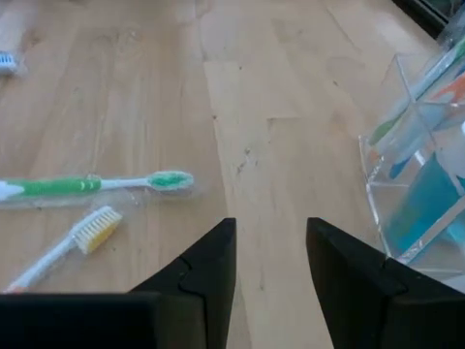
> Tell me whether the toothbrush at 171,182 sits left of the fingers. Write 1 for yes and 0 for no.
1
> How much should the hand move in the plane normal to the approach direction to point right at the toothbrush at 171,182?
It's 2.3 inches to the left and 1.0 inches down in the gripper's frame.
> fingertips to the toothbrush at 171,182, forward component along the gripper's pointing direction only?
Close to 4.2 inches.
